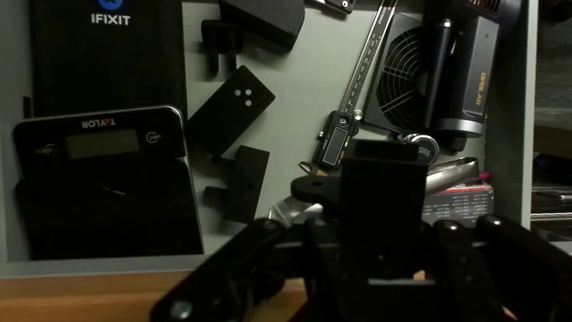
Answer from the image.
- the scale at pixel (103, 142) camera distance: 0.309 m.
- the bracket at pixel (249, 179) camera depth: 0.333 m.
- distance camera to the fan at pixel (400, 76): 0.369 m.
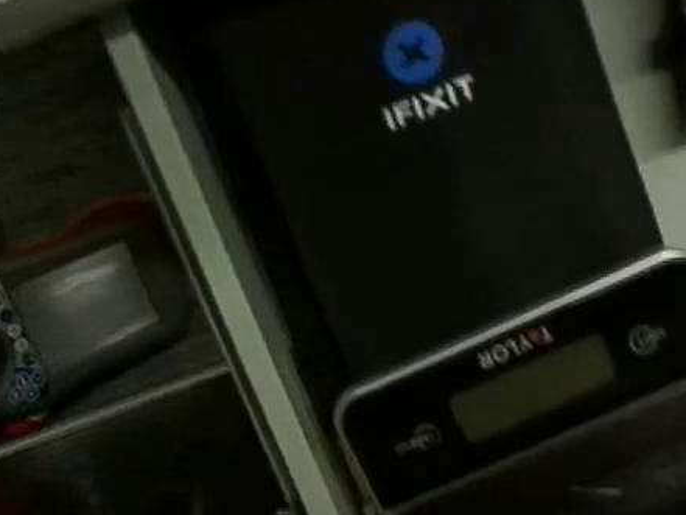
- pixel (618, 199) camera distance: 0.432 m.
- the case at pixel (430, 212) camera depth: 0.426 m.
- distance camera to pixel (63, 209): 1.291 m.
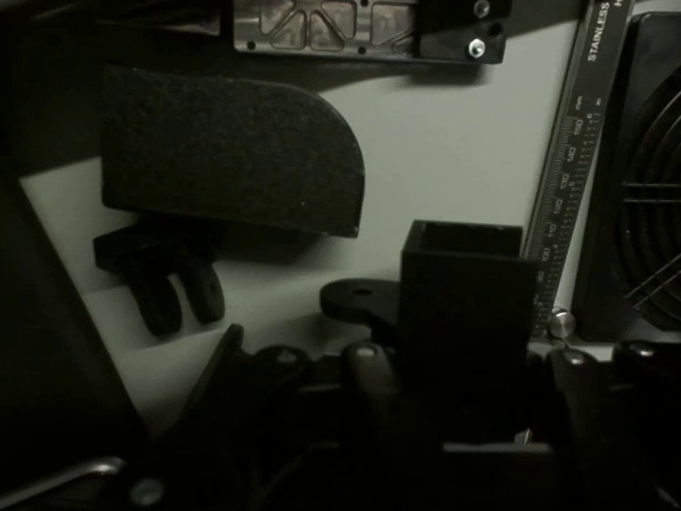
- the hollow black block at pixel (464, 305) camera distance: 0.131 m.
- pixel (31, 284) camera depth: 0.190 m.
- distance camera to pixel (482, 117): 0.203 m.
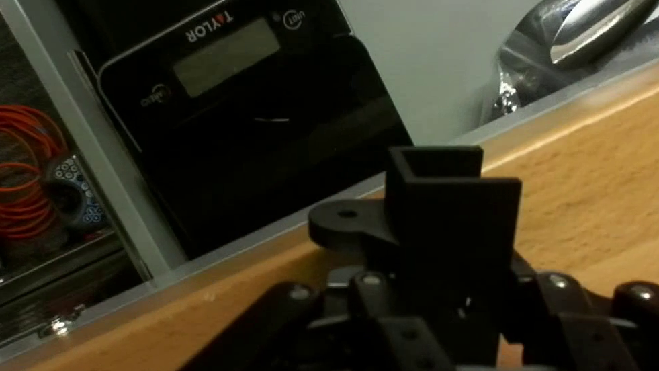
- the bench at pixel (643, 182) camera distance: 0.189 m.
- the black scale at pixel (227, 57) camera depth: 0.294 m.
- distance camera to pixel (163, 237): 0.306 m.
